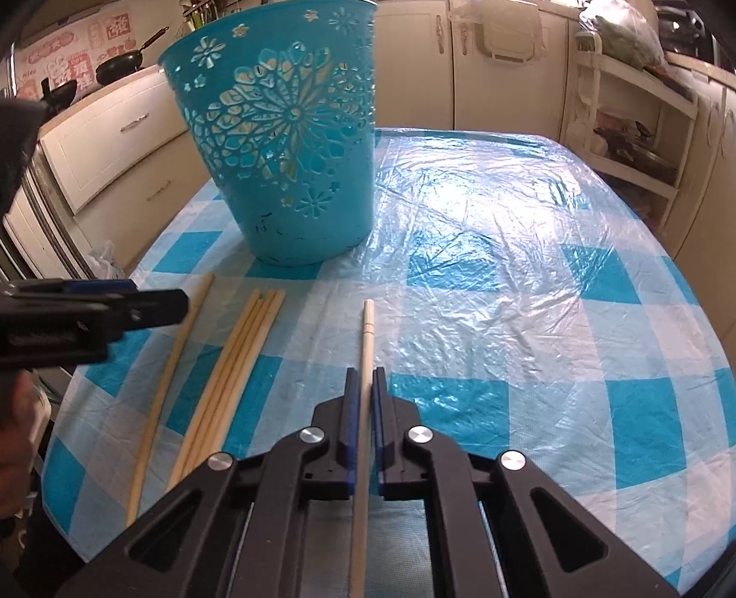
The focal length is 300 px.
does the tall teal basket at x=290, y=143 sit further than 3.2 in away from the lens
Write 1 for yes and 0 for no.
1
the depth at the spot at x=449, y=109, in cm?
79.6 cm
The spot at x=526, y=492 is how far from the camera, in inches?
2.0 in
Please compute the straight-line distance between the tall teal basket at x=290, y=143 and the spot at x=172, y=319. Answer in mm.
105 mm
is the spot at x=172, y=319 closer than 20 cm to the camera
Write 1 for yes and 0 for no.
1
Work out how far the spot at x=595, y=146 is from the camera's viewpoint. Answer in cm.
50.9 cm
